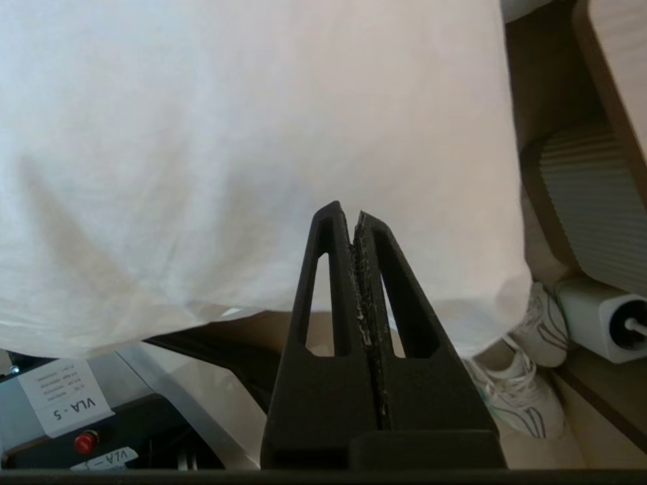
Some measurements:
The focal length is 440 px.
Depth reading at point column 170, row 139 in cm? Leave out the unit.

18.6

I want to know how far point column 521, row 399 is from the camera. (in cm) Leave out the unit.

77.7

Find the real distance, not the image one, between point column 213, row 384 and point column 12, row 23. (in cm) Leave out the unit.

49.7

Which of point column 213, row 155 or point column 542, row 316 is the shorter distance from the camera?

point column 213, row 155

How far back from the lens is point column 12, row 23 in cm? Leave out the unit.

16.8

More than 40 cm between the camera and point column 273, row 122? Write 1 for yes and 0 for no.

0

